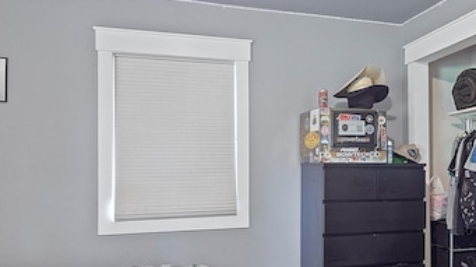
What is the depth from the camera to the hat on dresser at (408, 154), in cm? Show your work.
Opposite edges: (393, 153), (421, 155)
Actual size across the line of sight ≈ 22.0 cm
Size in pixels = √((421 − 393)² + (155 − 153)²) = 28 px
Focal length ≈ 400 px
Distance from the camera = focal length × actual size ÷ size in pixels = 400 × 22.0 ÷ 28 = 314.3 cm
